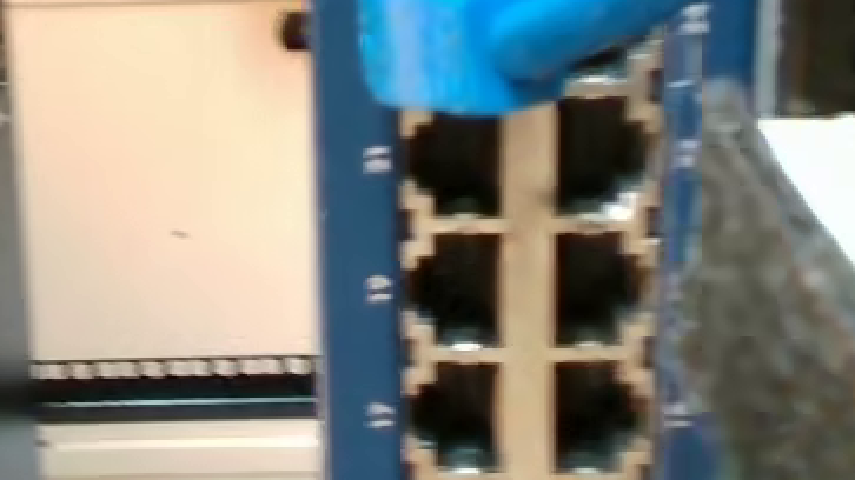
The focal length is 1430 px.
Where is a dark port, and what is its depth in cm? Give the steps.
Position in the image: (453, 288)
Opposite edges: (453, 236), (453, 347)
Apparent span = 347 - 236 = 111 px
Physical span ≈ 1.2 cm
Depth = focal length · physical span / apparent span = 1430 · 1.2 / 111 = 15.5 cm
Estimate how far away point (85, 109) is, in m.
2.322
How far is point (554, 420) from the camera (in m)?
0.152
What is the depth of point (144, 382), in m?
0.789
